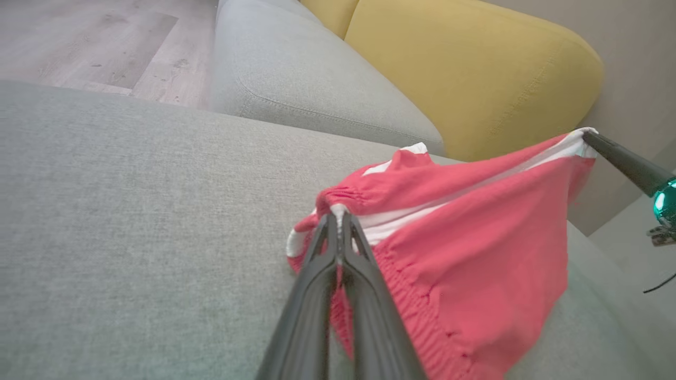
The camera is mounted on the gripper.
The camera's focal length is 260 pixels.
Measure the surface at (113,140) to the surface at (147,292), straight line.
roughly 13.6 cm

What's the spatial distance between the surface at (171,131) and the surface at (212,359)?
roughly 19.4 cm

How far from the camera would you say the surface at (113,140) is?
roughly 18.8 cm

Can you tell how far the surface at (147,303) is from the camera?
roughly 11.8 cm

